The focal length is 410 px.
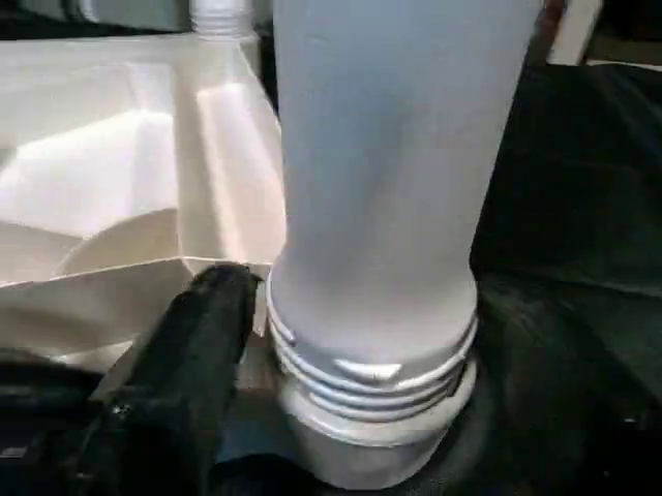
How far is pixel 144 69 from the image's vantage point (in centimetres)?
33.3

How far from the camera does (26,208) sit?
0.810ft

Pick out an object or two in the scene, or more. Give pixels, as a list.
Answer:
- leg (383, 176)

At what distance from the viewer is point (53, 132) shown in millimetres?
316

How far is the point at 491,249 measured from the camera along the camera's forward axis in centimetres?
23.5
